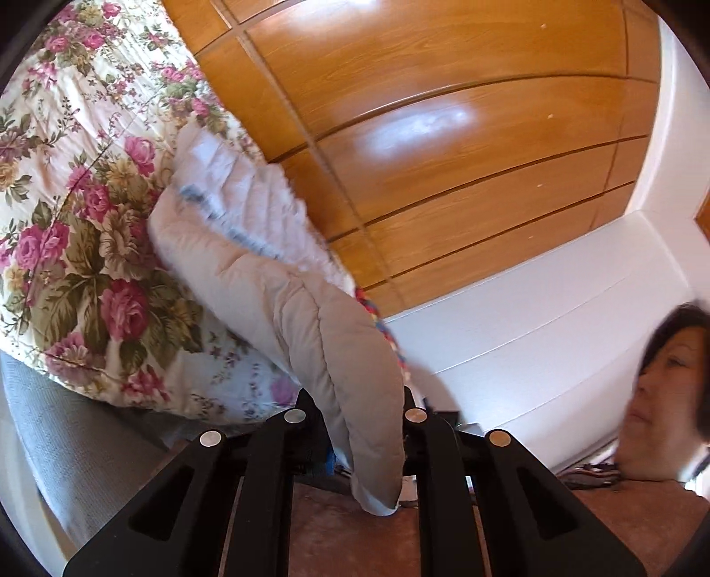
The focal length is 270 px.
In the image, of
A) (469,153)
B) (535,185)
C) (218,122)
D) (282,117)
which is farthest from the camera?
(535,185)

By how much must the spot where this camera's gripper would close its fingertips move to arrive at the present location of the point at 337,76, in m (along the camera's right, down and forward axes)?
(-0.043, -0.581, 0.389)

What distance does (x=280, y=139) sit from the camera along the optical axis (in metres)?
0.638

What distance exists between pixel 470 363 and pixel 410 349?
36.1 centimetres

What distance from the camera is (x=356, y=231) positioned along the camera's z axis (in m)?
1.006

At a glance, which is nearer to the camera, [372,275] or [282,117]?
[282,117]

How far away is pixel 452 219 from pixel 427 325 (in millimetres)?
706

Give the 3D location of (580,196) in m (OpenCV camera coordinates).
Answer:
(1.214, -0.536, 1.031)

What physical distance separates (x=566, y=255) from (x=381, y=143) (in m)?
1.423

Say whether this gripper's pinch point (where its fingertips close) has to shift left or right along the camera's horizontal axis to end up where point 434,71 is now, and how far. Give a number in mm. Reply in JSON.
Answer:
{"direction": "right", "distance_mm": 213}

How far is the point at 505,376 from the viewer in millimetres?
1277

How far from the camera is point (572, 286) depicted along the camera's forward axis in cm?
127.7

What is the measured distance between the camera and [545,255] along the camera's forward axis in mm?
1408

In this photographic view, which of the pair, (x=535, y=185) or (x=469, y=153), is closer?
(x=469, y=153)

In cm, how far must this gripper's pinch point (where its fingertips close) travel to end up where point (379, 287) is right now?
123.7

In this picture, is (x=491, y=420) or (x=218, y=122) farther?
(x=491, y=420)

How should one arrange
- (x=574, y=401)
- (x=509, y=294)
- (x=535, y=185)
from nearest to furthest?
(x=535, y=185) → (x=574, y=401) → (x=509, y=294)

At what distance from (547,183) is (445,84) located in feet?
2.379

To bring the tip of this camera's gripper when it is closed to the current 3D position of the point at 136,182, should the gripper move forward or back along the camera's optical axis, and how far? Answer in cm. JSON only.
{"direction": "forward", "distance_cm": 8.6}

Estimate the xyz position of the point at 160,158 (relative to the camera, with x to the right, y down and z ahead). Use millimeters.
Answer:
(-263, -185, 266)

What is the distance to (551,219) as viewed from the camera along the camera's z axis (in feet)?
3.778

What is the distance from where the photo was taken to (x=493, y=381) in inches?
50.89

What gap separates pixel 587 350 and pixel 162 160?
6.088ft

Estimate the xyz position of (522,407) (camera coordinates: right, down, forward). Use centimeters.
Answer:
(88.3, 58.5, 116.9)

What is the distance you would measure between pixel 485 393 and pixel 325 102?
4.798 feet

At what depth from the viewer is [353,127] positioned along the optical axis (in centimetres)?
65.6

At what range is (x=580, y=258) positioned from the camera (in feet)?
4.270
